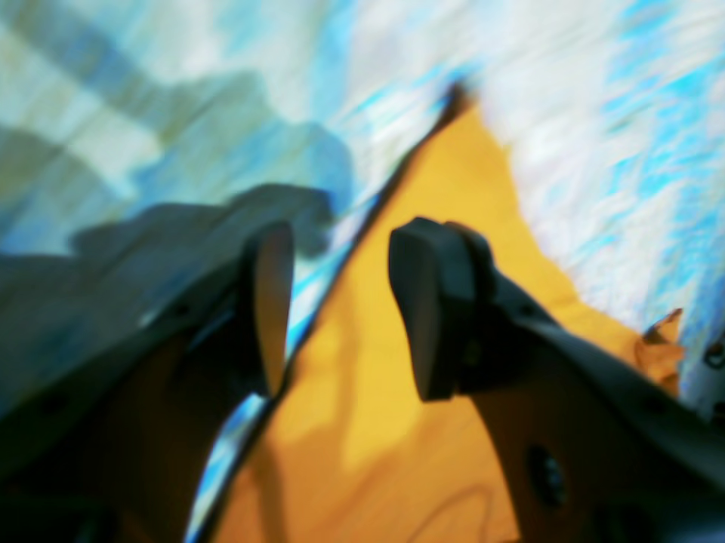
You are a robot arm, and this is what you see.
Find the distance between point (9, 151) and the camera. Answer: about 0.091 meters
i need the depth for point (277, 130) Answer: about 0.126 meters
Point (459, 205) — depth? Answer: about 0.187 meters
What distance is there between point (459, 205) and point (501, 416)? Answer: about 0.119 meters
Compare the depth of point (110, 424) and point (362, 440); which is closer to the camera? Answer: point (110, 424)
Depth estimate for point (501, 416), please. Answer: about 0.085 meters
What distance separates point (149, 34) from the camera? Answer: about 0.100 meters
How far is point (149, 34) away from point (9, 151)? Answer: about 0.042 meters
